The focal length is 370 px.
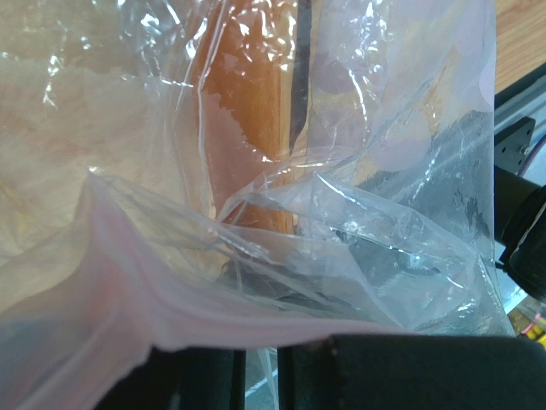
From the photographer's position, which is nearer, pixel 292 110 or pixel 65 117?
pixel 65 117

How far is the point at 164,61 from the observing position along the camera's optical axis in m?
0.173

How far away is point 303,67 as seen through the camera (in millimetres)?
214

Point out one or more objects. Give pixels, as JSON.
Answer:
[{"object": "pink zip strip", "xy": [154, 299]}]

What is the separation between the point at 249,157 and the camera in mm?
212

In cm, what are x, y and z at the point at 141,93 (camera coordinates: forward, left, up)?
(17.3, 6.2, 5.3)

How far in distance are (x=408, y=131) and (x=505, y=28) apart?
0.119 m

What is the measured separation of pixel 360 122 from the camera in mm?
255

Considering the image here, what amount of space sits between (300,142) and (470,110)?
184 mm

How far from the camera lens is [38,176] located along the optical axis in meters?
0.166

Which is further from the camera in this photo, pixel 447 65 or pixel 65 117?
pixel 447 65

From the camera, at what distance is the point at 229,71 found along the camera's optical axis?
19.0cm

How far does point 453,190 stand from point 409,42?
0.158m

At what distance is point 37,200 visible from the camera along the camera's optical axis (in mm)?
171

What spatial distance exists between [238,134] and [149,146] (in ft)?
0.159

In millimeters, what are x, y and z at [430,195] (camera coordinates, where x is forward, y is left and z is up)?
(342, -145, 9)

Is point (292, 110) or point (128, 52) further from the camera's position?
point (292, 110)

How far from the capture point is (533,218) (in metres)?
0.308
